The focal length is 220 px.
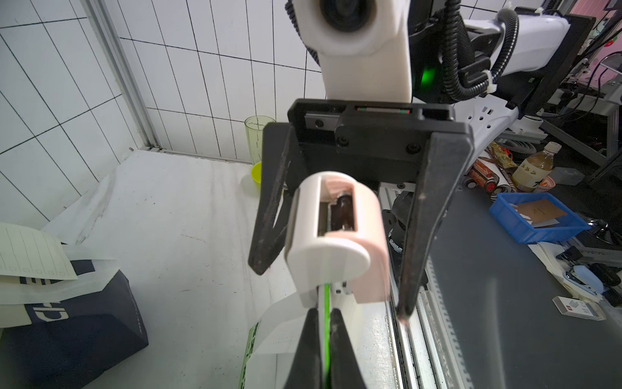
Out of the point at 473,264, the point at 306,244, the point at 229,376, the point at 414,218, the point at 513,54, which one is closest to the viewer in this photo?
the point at 306,244

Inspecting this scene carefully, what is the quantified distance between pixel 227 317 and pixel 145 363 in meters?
0.114

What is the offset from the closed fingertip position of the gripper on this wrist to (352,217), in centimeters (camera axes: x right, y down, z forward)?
(1.2, -4.3, -1.1)

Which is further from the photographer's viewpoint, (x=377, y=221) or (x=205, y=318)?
(x=205, y=318)

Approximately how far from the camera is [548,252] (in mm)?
567

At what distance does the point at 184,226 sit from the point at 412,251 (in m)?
0.516

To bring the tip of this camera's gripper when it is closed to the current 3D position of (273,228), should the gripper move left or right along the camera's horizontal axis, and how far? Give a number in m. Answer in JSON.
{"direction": "left", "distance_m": 0.025}

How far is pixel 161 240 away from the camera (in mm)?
452

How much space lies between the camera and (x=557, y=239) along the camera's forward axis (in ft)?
1.951

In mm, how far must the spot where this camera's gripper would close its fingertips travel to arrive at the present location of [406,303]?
39

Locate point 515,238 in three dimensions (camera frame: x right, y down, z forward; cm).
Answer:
(52.1, 10.7, 58.8)

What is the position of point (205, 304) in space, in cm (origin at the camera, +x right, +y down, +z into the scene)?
(-20.1, 17.6, 37.6)

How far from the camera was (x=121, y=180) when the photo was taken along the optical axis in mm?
554

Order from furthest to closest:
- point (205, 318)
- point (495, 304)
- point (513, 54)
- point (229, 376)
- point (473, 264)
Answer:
point (473, 264), point (495, 304), point (205, 318), point (229, 376), point (513, 54)

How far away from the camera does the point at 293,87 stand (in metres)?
0.610

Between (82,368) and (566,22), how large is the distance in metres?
0.725

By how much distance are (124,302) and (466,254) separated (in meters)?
0.664

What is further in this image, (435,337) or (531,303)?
(531,303)

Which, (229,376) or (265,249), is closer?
(265,249)

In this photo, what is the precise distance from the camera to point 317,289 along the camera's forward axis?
0.283 feet

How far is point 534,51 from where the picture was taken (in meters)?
0.271

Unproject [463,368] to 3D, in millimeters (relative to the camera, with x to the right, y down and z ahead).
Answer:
(234, 267, 361)

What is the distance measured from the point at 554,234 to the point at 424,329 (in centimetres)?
48.9

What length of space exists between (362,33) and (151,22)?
698mm

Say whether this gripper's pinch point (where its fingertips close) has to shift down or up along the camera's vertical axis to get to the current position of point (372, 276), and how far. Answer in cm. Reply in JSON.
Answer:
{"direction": "up", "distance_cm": 1.9}

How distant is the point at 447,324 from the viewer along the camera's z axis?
409 mm

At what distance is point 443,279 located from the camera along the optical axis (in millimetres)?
475
